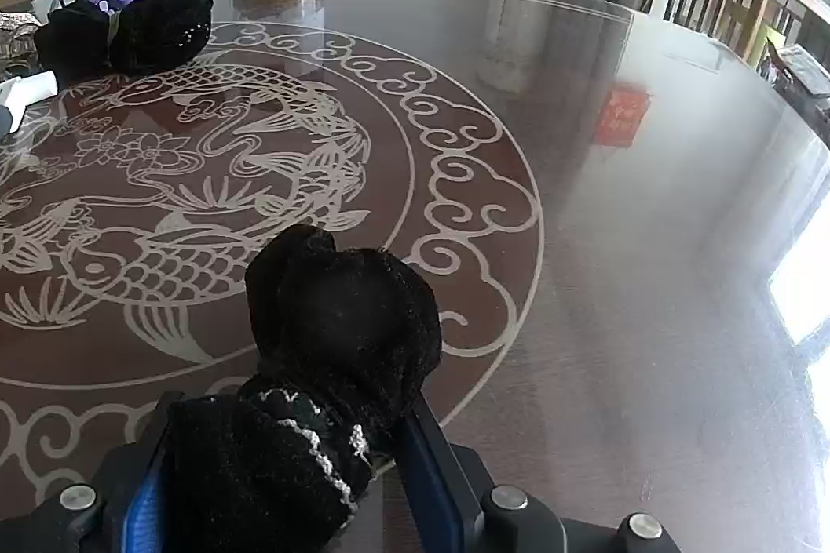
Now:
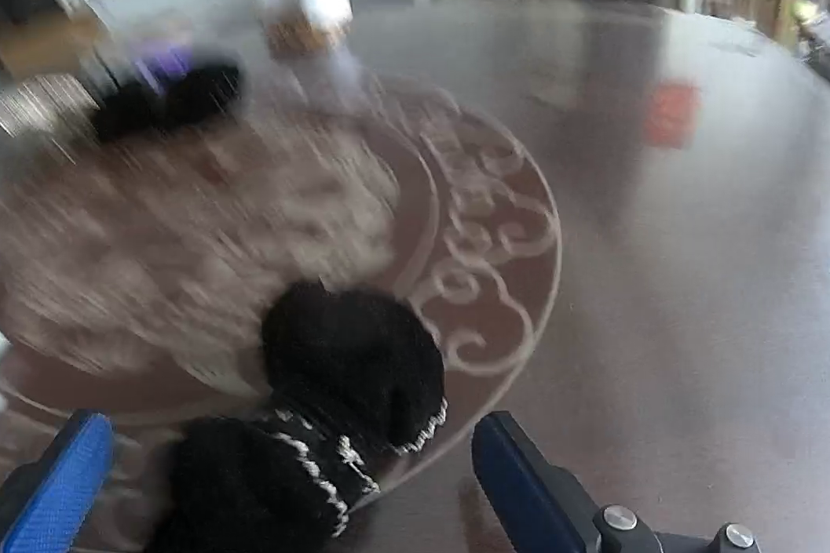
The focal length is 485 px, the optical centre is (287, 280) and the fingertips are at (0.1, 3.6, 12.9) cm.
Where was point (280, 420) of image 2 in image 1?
[285, 401]
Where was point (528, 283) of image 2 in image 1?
[510, 263]
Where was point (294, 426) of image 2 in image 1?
[300, 409]
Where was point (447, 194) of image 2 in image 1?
[425, 163]
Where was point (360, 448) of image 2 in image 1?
[372, 438]
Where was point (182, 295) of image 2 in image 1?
[132, 247]
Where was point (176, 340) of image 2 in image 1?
[123, 296]
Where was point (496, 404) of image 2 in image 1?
[477, 392]
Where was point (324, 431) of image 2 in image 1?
[334, 416]
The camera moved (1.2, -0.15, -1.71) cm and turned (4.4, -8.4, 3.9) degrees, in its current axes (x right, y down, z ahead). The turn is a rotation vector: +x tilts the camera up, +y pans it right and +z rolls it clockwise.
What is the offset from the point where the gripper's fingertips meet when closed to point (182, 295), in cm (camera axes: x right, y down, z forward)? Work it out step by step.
Same point in image 1: (132, 247)
Lens distortion: too large to triangulate
Depth ≈ 19.5 cm
Right of the camera = (x − centre x) × depth ÷ focal length = (182 − 287) × 19.5 ÷ 485 = -4.2 cm
Down from the camera = (y − centre y) × depth ÷ focal length = (295 − 280) × 19.5 ÷ 485 = 0.6 cm
Offset = (right, down, depth) − fingertips = (-4.2, 0.6, 19.5) − (0.1, 3.6, 12.9) = (-4.3, -3.0, 6.6) cm
Would the fingertips close on that exact spot? no
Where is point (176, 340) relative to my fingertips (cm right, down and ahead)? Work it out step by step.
Same point in image 1: (123, 296)
Lens distortion: too large to triangulate
Depth ≈ 17.9 cm
Right of the camera = (x − centre x) × depth ÷ focal length = (176 − 287) × 17.9 ÷ 485 = -4.1 cm
Down from the camera = (y − centre y) × depth ÷ focal length = (340 − 280) × 17.9 ÷ 485 = 2.2 cm
Offset = (right, down, depth) − fingertips = (-4.1, 2.2, 17.9) − (0.1, 3.6, 12.9) = (-4.2, -1.4, 5.0) cm
Would the fingertips close on that exact spot? no
